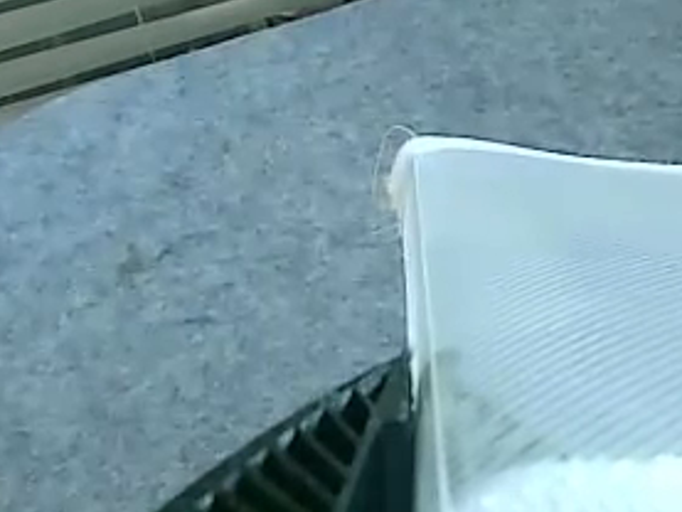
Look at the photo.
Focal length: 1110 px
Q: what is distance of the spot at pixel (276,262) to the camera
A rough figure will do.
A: Around 0.43 metres.
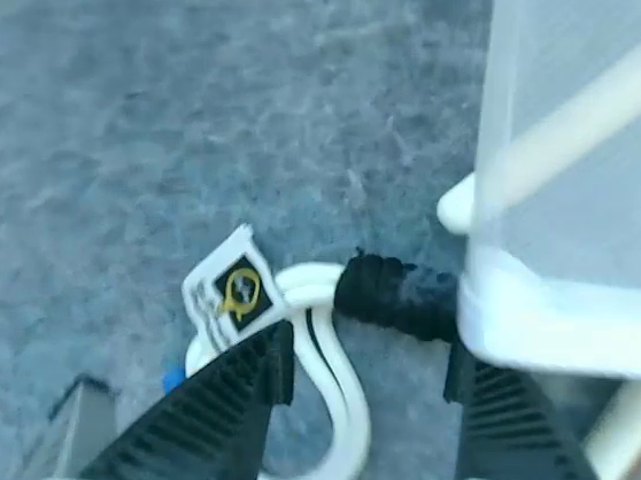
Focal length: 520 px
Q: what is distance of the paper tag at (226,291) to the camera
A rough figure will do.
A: Around 0.15 metres.
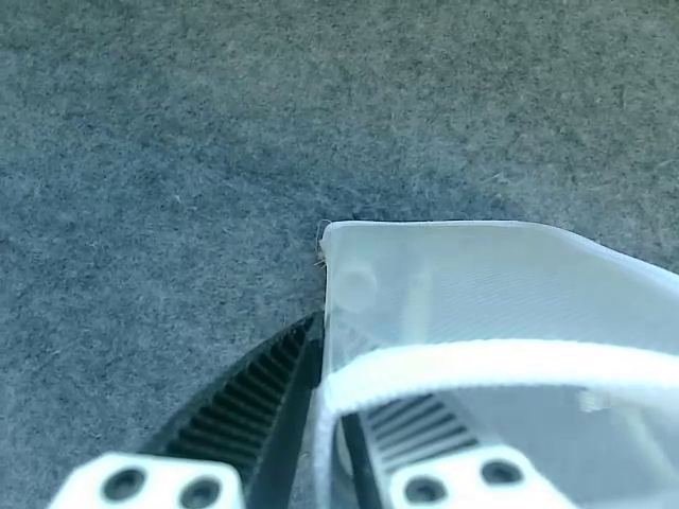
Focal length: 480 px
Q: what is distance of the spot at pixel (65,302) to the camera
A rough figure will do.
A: Around 0.27 metres.
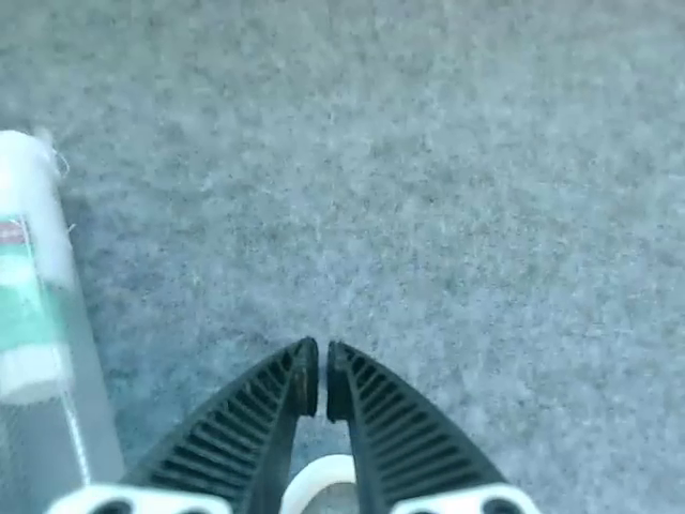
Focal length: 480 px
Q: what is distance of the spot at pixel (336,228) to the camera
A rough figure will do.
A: Around 0.18 metres.
